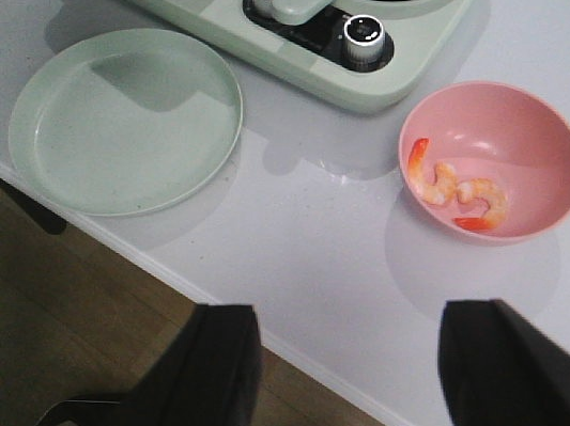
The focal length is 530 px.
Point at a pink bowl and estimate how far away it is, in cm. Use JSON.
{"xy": [493, 130], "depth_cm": 42.7}
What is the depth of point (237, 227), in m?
0.413
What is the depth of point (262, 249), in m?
0.406
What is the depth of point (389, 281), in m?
0.400
